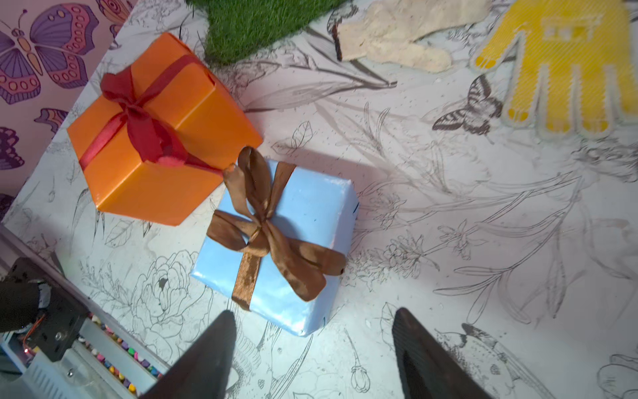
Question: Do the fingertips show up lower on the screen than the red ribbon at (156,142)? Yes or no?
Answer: Yes.

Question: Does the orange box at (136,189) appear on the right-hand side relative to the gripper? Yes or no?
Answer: no

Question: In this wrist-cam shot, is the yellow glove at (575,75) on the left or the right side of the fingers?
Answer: Right, that's it.

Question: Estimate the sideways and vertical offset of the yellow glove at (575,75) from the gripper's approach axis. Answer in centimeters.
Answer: It's 28.8 cm to the right and 8.8 cm up.

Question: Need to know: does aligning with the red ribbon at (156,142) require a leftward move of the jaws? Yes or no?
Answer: yes

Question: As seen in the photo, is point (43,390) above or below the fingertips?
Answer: Point (43,390) appears below the fingertips in the photo.

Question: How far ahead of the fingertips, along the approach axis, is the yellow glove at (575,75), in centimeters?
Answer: About 21.7 cm.

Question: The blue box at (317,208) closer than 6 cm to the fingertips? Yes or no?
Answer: no

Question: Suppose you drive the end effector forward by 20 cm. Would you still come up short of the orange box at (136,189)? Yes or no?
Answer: no

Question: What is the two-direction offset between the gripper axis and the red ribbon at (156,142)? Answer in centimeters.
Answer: The sideways and vertical offset from the gripper's axis to the red ribbon at (156,142) is 15.4 cm to the left and 3.4 cm up.

